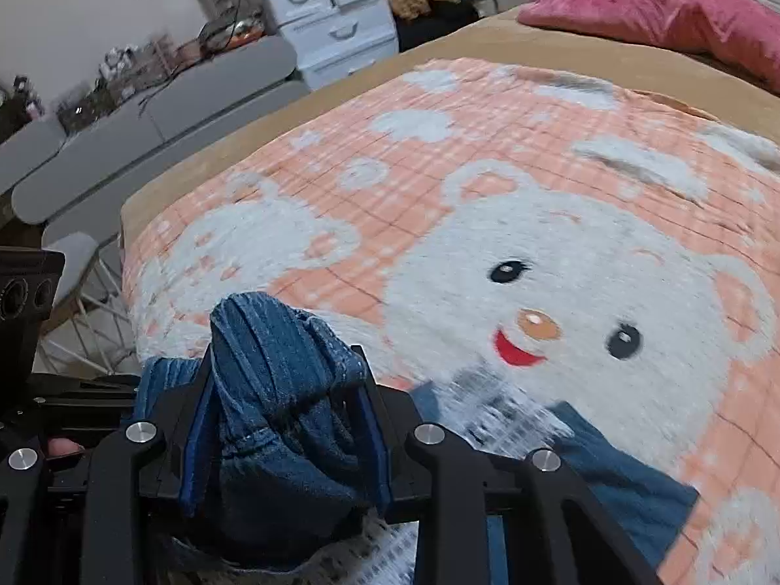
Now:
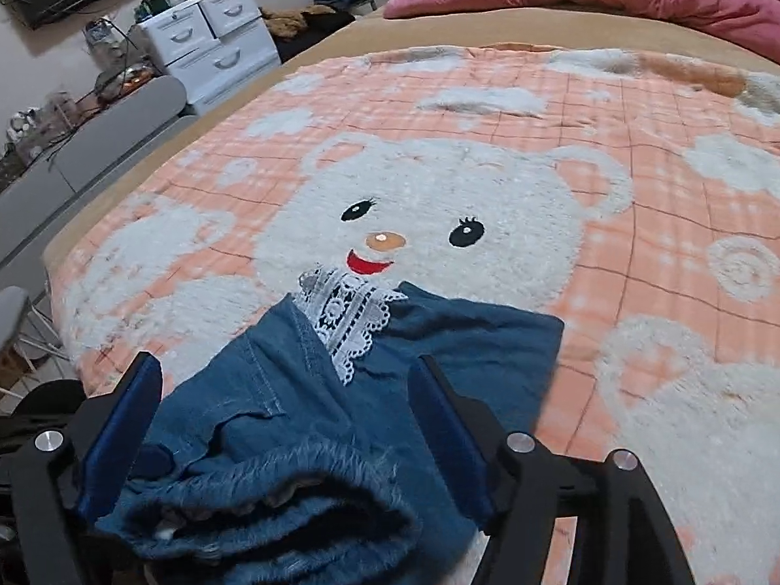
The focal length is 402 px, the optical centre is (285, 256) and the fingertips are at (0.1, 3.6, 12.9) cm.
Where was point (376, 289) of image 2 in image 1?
[543, 414]
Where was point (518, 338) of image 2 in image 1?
[662, 511]
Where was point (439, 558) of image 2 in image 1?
out of view
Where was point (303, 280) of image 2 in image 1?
[460, 374]
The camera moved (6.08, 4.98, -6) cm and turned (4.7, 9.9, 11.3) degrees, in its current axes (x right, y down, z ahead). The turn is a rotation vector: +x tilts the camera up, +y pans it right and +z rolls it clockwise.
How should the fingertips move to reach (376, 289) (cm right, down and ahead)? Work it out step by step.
Same point in image 1: (543, 414)
Lens distortion: too large to triangulate
Depth ≈ 23.1 cm
Right of the camera = (x − centre x) × depth ÷ focal length = (376 − 285) × 23.1 ÷ 402 = 5.2 cm
Down from the camera = (y − centre y) × depth ÷ focal length = (289 − 256) × 23.1 ÷ 402 = 1.9 cm
Offset = (right, down, depth) − fingertips = (5.2, 1.9, 23.1) − (0.1, 3.6, 12.9) = (5.1, -1.7, 10.2) cm
Would closing now pinch that exact spot? no
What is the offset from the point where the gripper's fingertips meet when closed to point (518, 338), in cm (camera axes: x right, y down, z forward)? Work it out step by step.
Same point in image 1: (662, 511)
Lens distortion: too large to triangulate
Depth ≈ 16.9 cm
Right of the camera ≈ 11.4 cm
Down from the camera ≈ 4.0 cm
Offset = (right, down, depth) − fingertips = (11.4, 4.0, 16.9) − (0.1, 3.6, 12.9) = (11.3, 0.4, 4.0) cm
Would closing now pinch that exact spot? no
